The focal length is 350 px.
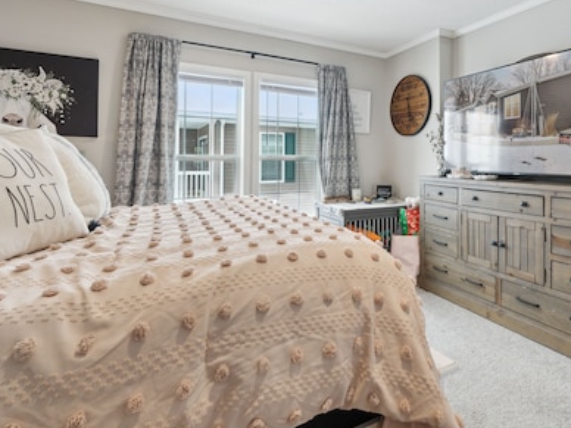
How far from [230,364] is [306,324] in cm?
20

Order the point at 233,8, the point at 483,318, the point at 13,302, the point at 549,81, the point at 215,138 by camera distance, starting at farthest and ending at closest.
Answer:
the point at 215,138
the point at 233,8
the point at 483,318
the point at 549,81
the point at 13,302

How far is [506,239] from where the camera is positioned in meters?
2.41

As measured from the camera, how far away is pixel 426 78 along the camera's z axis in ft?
11.7

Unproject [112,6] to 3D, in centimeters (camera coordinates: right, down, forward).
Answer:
(-147, -184, 327)

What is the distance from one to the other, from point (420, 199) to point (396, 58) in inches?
74.9

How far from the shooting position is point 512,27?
2.70 metres

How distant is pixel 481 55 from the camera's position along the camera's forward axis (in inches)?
120

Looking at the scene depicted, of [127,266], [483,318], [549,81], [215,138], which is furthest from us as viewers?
[215,138]

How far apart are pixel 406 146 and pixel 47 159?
3489 millimetres

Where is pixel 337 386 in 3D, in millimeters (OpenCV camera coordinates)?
(158, 467, 1012)

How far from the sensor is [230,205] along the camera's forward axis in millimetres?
2161

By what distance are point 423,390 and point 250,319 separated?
1.79ft

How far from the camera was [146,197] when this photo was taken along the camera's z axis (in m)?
3.46

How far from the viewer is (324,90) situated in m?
3.90

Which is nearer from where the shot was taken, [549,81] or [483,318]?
[549,81]

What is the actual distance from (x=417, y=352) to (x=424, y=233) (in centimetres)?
249

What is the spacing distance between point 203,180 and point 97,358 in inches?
122

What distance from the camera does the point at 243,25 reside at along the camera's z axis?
3573 mm

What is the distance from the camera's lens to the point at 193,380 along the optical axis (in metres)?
0.90

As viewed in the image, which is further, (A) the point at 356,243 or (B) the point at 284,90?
(B) the point at 284,90

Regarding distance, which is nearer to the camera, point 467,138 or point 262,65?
point 467,138

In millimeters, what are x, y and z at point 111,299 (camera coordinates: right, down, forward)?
(-365, 178, 893)
